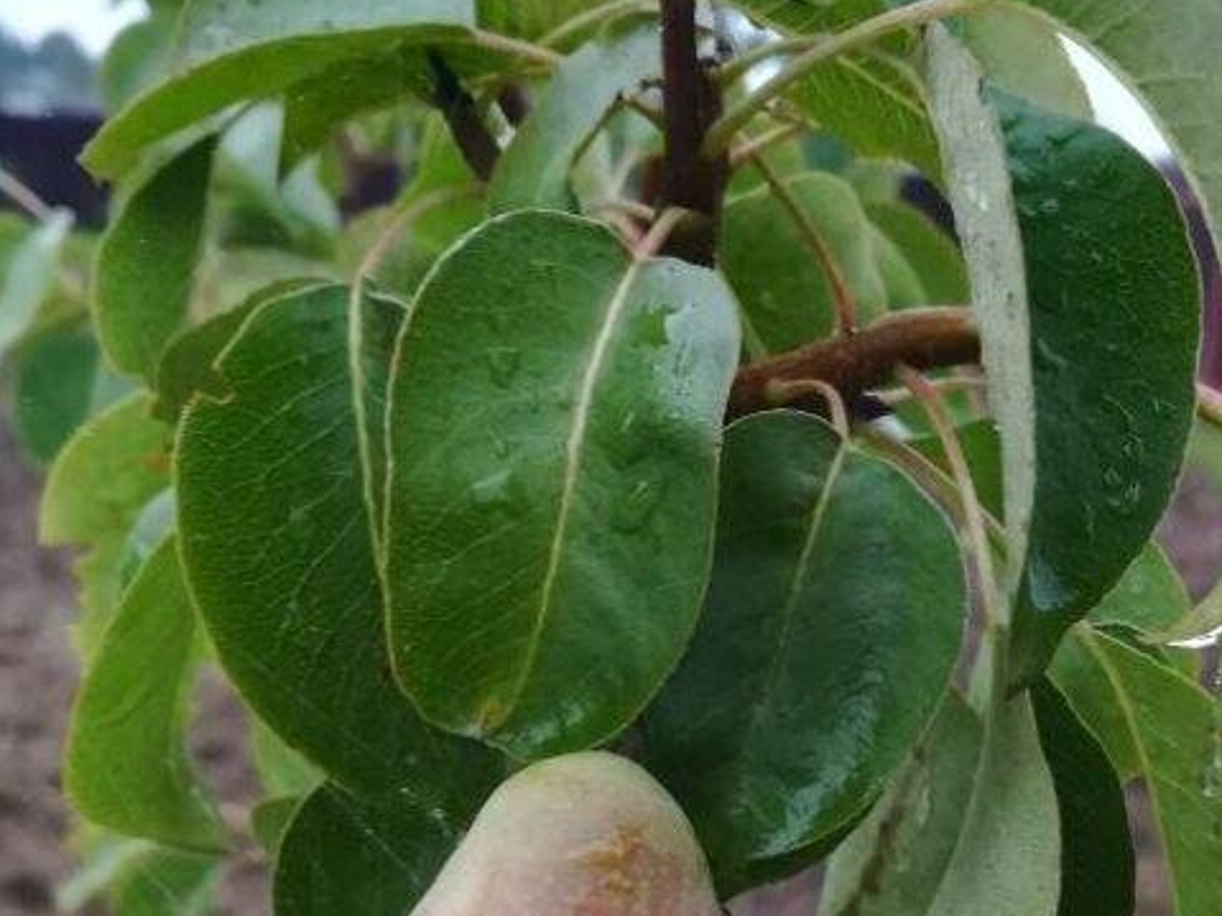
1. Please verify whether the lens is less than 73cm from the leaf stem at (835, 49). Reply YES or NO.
YES
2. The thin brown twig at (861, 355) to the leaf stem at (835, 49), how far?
5.2cm or so.
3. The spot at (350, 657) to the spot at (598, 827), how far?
Somewhere around 5.6cm.
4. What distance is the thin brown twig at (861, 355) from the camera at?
It's 53.6cm away.
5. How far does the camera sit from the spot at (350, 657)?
About 50.4cm.
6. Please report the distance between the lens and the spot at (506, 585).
Looks like 47.6cm.
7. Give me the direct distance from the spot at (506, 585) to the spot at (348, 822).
About 6.9cm.
